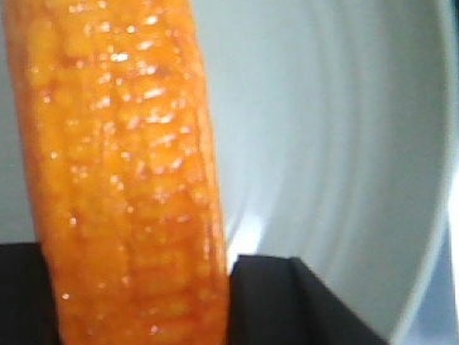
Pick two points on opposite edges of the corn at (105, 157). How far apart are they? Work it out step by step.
Real size ≈ 3.1 cm
Opposite edges: (25, 169), (212, 141)
Apparent size = √((212 - 25)² + (169 - 141)²) = 189 px
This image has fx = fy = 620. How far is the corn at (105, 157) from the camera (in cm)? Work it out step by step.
Depth = focal length · real size / apparent size = 620 · 3.1 / 189 = 10.2 cm
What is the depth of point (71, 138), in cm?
9.7
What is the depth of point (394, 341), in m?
0.143
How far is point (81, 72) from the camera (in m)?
0.097
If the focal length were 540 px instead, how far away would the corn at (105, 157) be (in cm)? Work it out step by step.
Depth = focal length · real size / apparent size = 540 · 3.1 / 189 = 8.9 cm
